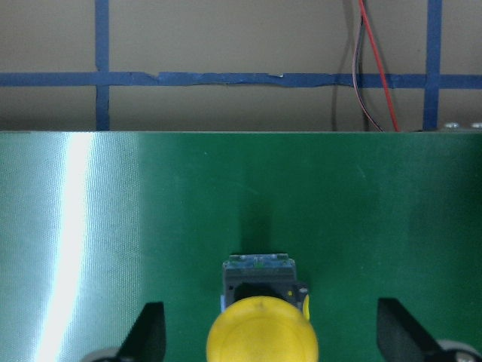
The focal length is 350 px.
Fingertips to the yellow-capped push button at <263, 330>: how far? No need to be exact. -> Roughly 2 cm
